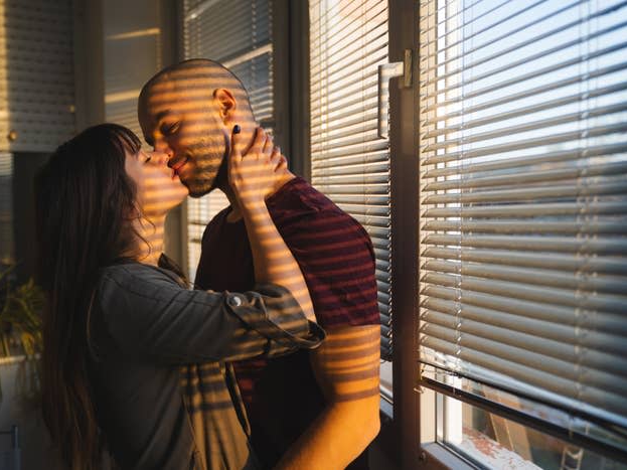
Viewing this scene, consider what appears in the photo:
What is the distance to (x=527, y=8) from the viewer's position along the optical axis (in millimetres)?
1094

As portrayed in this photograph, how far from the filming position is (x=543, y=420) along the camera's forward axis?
107cm

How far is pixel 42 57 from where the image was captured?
3505 mm

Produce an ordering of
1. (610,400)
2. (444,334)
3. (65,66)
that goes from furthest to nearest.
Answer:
(65,66) → (444,334) → (610,400)

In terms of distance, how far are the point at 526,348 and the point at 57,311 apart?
835 millimetres

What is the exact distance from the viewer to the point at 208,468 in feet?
3.78

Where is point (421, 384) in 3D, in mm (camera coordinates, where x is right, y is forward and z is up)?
(243, 1429, -339)

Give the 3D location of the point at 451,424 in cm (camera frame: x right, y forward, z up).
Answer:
(33, 150, -45)

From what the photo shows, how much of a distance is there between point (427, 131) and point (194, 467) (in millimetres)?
843

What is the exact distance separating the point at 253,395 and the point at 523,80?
0.77m

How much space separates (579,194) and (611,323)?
199 mm

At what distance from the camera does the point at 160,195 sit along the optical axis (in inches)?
50.8

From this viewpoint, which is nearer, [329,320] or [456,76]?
[329,320]

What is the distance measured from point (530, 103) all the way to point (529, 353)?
1.44 ft

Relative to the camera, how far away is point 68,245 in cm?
114

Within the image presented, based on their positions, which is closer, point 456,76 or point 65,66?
point 456,76

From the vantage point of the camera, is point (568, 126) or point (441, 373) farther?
point (441, 373)

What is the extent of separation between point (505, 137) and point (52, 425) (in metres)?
1.02

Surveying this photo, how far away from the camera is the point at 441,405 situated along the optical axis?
4.94 feet

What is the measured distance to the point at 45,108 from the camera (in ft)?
11.6

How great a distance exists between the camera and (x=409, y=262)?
148 centimetres

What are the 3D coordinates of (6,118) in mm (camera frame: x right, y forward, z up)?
(-1649, 3400, 627)

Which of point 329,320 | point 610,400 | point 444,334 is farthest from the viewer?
point 444,334
